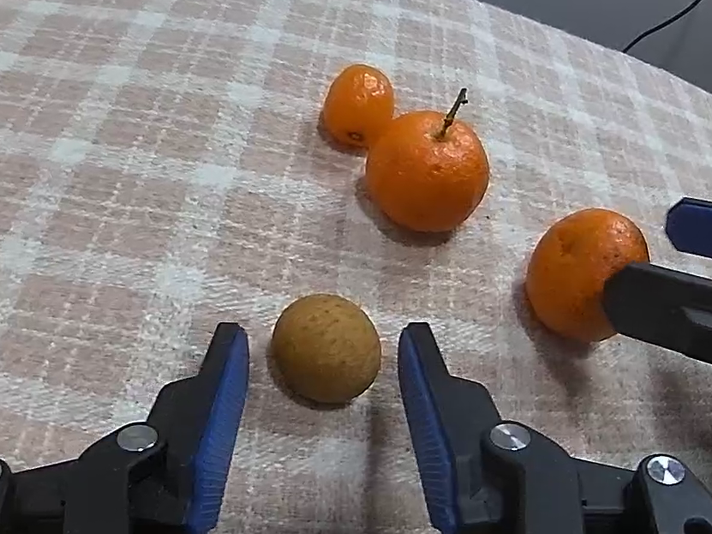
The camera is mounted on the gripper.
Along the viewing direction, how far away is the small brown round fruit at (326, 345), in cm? Around 11.4cm.
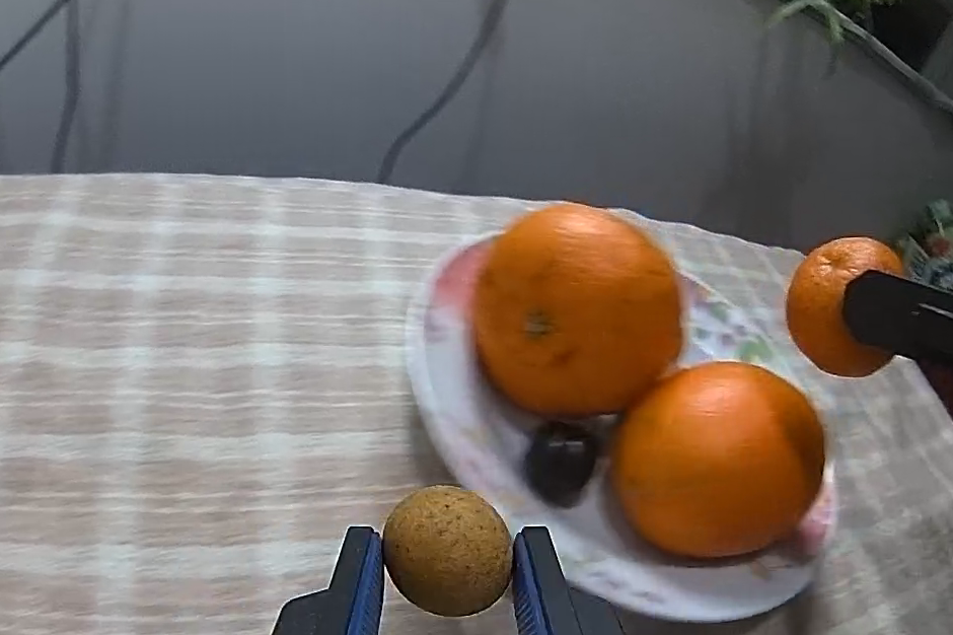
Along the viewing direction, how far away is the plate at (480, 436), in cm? Around 19.0cm.
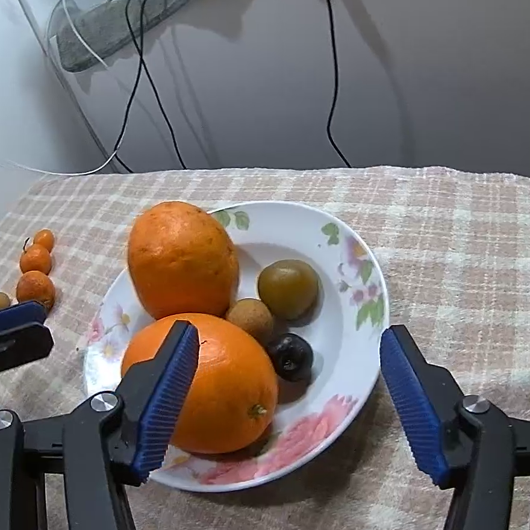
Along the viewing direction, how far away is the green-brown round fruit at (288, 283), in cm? Around 19.6cm.
